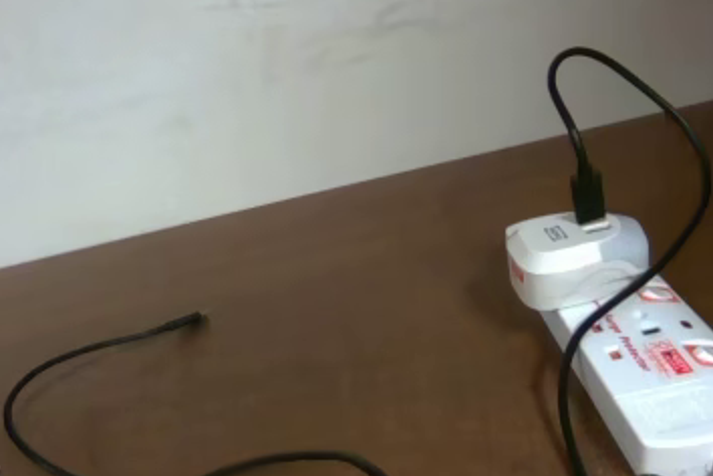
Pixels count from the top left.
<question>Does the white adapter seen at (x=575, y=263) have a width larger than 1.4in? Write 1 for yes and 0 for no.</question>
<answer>1</answer>
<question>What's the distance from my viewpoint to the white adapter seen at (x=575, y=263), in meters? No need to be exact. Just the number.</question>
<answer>0.34</answer>
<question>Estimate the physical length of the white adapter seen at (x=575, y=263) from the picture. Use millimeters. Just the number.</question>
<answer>71</answer>
